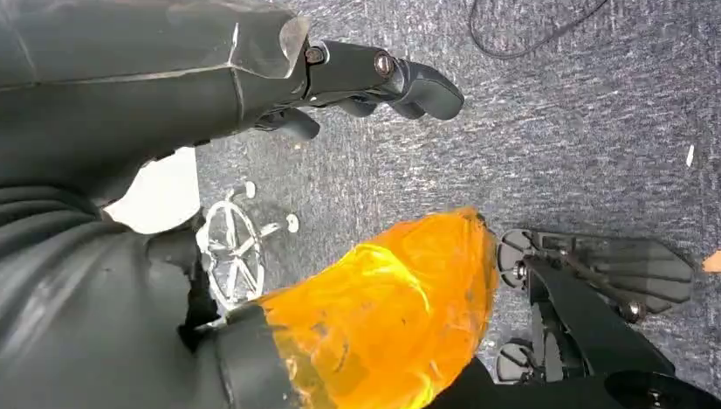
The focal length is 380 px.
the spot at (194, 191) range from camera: 128 cm
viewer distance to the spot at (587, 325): 26 cm
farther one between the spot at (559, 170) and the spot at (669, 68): the spot at (559, 170)
